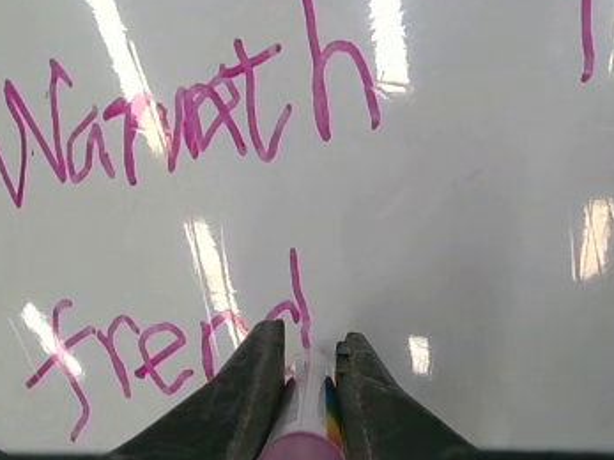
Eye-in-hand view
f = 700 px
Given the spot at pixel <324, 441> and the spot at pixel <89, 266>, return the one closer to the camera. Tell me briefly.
The spot at pixel <324, 441>, by the look of it.
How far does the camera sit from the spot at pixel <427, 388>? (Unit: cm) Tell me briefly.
Looks like 19.9 centimetres.
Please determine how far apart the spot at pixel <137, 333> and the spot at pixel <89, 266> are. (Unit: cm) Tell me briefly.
Somewhere around 2.7 centimetres.
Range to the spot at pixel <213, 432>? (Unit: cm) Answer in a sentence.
The spot at pixel <213, 432> sits about 8.8 centimetres away.
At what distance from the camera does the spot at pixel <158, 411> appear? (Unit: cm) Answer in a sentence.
Its depth is about 22.7 centimetres.
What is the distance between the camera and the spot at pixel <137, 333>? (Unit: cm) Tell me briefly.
Maybe 22.4 centimetres.
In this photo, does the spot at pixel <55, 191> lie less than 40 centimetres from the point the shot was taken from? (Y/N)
Y
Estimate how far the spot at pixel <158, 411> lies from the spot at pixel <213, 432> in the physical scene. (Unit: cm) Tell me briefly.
About 14.8 centimetres apart.
